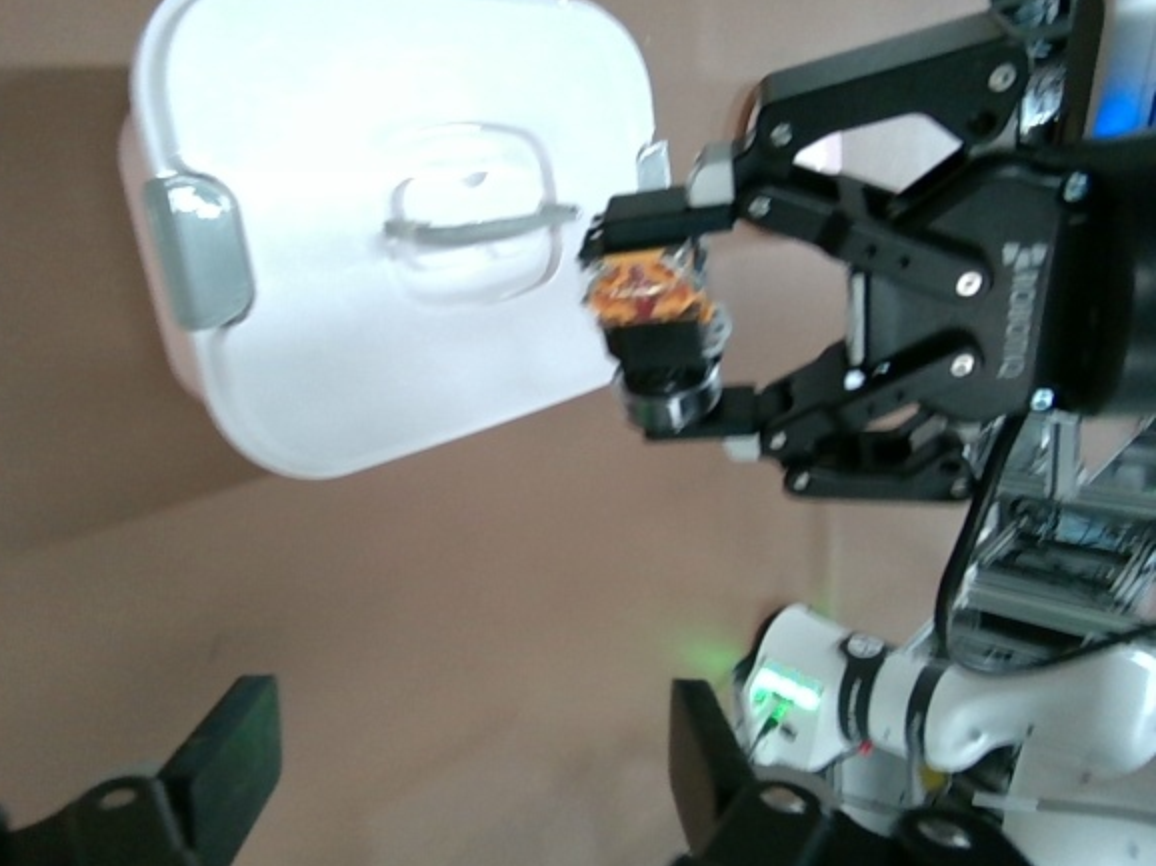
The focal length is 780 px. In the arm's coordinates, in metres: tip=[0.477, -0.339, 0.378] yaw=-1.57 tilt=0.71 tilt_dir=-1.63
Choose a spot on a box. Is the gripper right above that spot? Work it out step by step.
Box: at (379, 211)
Where the gripper would land: (80, 488)
Gap right in the image ≈ 0.116 m
Gap up in the image ≈ 0.148 m
Image right, in the arm's axes = (cos(yaw), sin(yaw)) = (cos(-1.57), sin(-1.57)) = (0.001, -1.000)
Image up, in the arm's axes = (-sin(yaw), cos(yaw)) = (1.000, 0.001)
Move = gap right × image right + gap up × image up = 0.116 × (0.001, -1.000) + 0.148 × (1.000, 0.001) = (0.148, -0.116) m
New position = tip + move = (0.477, -0.339) + (0.148, -0.116) = (0.625, -0.455) m
Distance to move = √(0.148² + (-0.116)²) = 0.188 m
Lined up (within 0.02 m)? 0.188 ≥ 0.02, so no
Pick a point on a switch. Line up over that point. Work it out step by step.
Switch: at (655, 317)
Where the gripper would land: (80, 488)
Gap right in the image ≈ 0.119 m
Gap up in the image ≈ 0.089 m
Image right, in the arm's axes = (cos(yaw), sin(yaw)) = (cos(-1.57), sin(-1.57)) = (0.001, -1.000)
Image up, in the arm's axes = (-sin(yaw), cos(yaw)) = (1.000, 0.001)
Move = gap right × image right + gap up × image up = 0.119 × (0.001, -1.000) + 0.089 × (1.000, 0.001) = (0.089, -0.119) m
New position = tip + move = (0.477, -0.339) + (0.089, -0.119) = (0.566, -0.458) m
Distance to move = √(0.089² + (-0.119)²) = 0.149 m
Lined up to begin with (within 0.02 m)? 0.149 ≥ 0.02, so no
